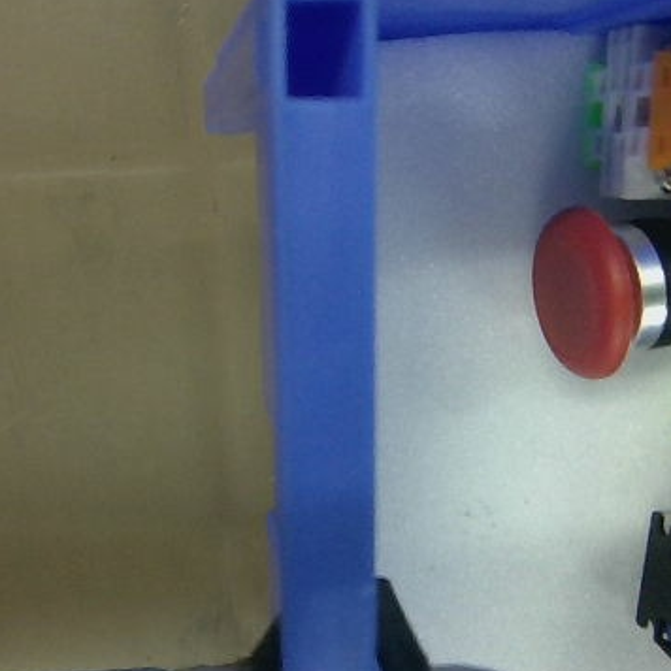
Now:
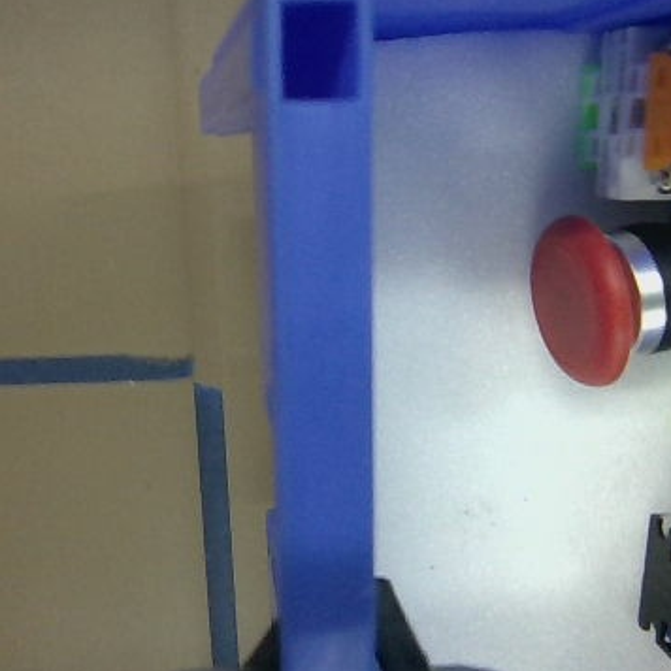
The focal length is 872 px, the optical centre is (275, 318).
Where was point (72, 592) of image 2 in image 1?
out of view
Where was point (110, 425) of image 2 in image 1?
out of view
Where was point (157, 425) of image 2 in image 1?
out of view
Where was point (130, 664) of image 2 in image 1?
out of view
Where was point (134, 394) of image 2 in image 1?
out of view
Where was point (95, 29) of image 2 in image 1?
out of view
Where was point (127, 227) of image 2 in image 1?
out of view
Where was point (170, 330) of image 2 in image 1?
out of view
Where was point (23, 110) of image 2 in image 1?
out of view
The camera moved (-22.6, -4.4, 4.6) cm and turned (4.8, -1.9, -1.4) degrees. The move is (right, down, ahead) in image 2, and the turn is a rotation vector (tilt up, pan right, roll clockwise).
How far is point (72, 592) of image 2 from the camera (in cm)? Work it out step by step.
Match in image 1: out of view, so can't triangulate
Depth by eye ≈ 32.5 cm
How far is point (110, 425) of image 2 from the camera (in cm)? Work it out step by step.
Match in image 1: out of view, so can't triangulate
Depth by eye ≈ 31.4 cm
